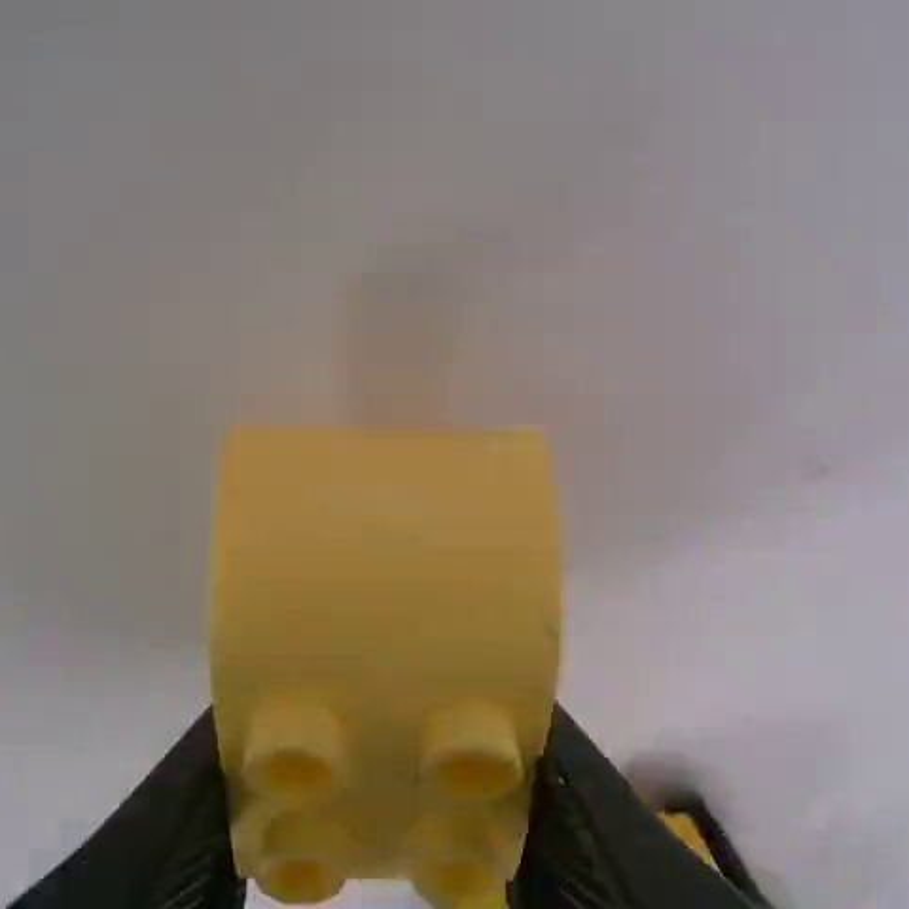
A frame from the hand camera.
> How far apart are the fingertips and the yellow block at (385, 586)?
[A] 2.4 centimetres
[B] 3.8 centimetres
B
